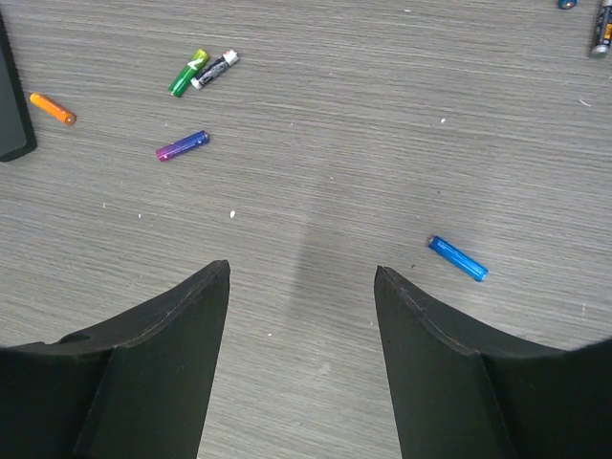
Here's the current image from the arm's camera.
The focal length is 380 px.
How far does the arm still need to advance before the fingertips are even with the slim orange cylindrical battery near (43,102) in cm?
20.5
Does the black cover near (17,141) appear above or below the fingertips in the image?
above
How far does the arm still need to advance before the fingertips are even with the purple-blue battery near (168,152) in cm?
15.4
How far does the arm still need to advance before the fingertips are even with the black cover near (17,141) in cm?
17.8
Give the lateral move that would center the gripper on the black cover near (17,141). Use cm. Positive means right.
-24.6
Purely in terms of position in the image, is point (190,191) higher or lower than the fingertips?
higher
